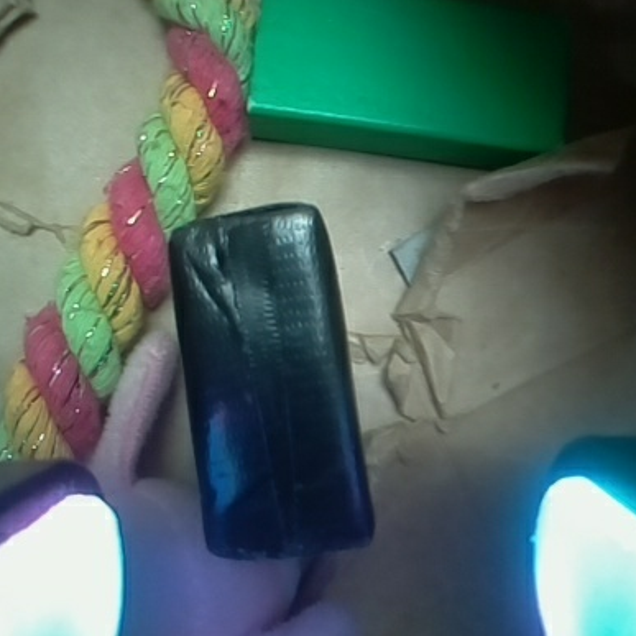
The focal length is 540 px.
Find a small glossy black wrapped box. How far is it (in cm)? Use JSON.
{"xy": [273, 378], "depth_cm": 6.9}
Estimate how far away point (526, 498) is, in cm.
11.2
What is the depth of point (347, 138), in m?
0.108
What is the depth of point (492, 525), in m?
0.111
